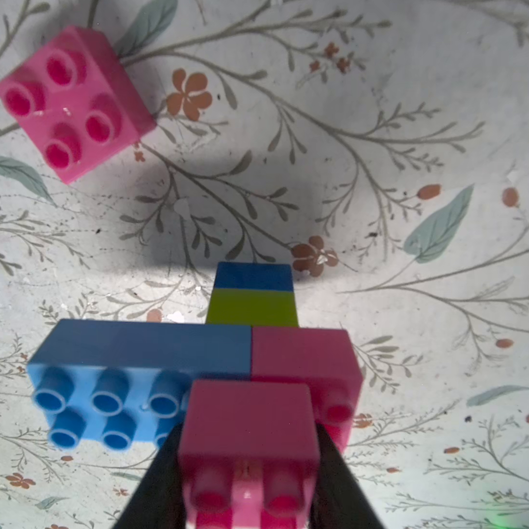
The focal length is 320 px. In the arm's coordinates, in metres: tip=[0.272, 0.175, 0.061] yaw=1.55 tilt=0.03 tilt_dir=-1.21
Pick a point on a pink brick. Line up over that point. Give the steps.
Pink brick: pixel (250, 424)
Spot straight below the gripper: (254, 441)
Offset right in the image ≈ 0.000 m
Offset up in the image ≈ 0.018 m
Image right, in the arm's axes = (cos(yaw), sin(yaw)) = (cos(1.55), sin(1.55)) = (0.021, 1.000)
Image up, in the arm's axes = (-sin(yaw), cos(yaw)) = (-1.000, 0.021)
Move = offset right × image right + offset up × image up = 0.000 × (0.021, 1.000) + 0.018 × (-1.000, 0.021) = (-0.018, 0.000) m
New position = tip + move = (0.272, 0.175) + (-0.018, 0.000) = (0.254, 0.175) m
Distance to move = √((-0.018)² + 0.000²) = 0.018 m
Lined up before moving (within 0.02 m)? 0.018 < 0.02, so yes
